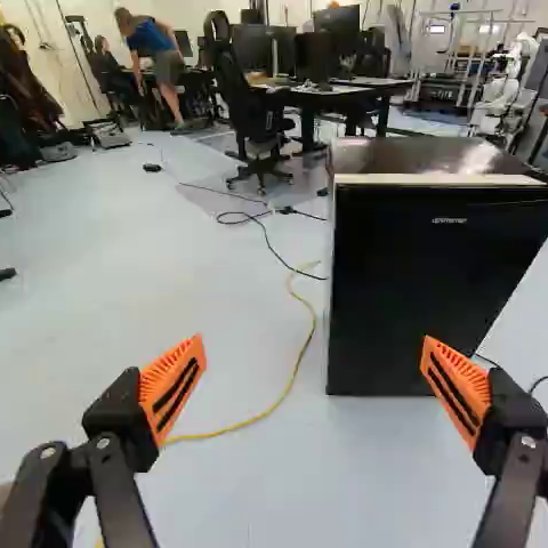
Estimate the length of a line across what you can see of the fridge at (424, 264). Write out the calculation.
Real span ≈ 45.8 cm
Edge pixels: (330, 264), (528, 266)
Span in pixels = √((528 - 330)² + (266 - 264)²) = 198 px
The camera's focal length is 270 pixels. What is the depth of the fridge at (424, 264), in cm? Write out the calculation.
Depth = focal length · real span / span in pixels = 270 · 45.8 / 198 = 62.5 cm
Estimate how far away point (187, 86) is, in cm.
440.4
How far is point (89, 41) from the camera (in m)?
4.04
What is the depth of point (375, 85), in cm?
183.8
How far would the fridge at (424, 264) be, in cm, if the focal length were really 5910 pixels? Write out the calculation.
Depth = focal length · real span / span in pixels = 5910 · 45.8 / 198 = 1367.1 cm
